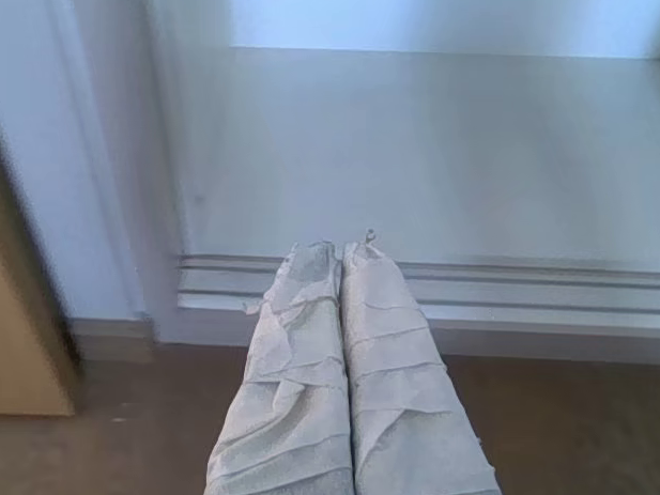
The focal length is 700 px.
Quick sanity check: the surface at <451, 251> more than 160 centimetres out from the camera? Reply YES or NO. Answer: NO
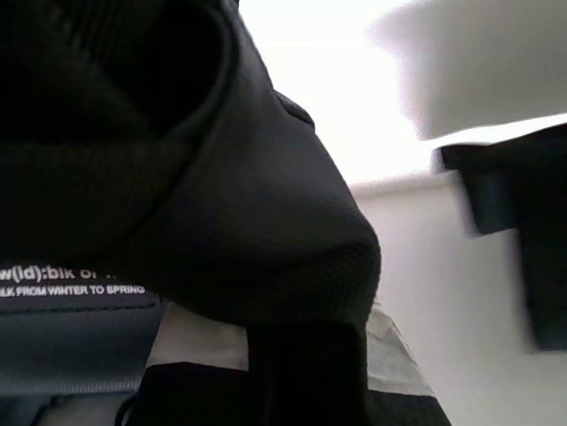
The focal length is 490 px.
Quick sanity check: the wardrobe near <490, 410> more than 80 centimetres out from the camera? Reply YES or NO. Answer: NO
